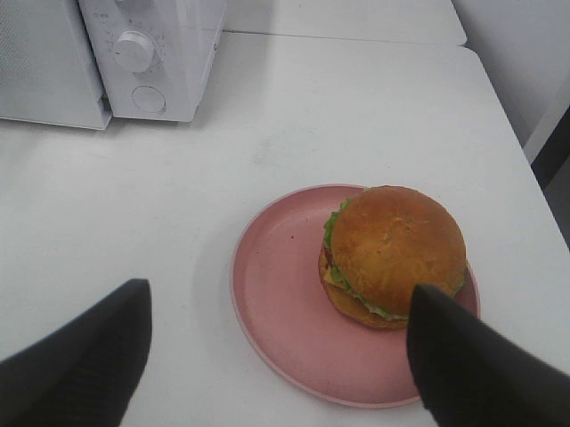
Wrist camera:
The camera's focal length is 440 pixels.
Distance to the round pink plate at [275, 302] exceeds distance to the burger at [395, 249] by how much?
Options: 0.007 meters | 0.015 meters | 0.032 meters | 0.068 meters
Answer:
0.068 meters
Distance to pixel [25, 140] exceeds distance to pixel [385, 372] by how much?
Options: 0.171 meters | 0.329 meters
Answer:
0.171 meters
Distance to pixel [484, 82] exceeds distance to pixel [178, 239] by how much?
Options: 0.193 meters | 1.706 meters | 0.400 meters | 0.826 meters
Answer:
0.193 meters
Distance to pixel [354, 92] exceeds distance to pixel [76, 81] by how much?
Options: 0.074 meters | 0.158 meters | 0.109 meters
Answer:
0.109 meters
